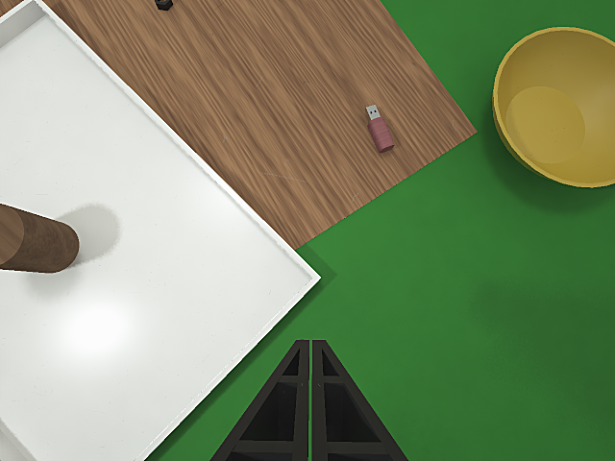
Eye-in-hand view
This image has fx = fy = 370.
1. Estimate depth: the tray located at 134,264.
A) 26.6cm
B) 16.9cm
A
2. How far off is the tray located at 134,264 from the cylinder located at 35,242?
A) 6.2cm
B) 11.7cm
A
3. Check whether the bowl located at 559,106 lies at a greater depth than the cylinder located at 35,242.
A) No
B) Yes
B
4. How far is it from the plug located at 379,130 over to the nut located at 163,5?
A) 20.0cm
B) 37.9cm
A
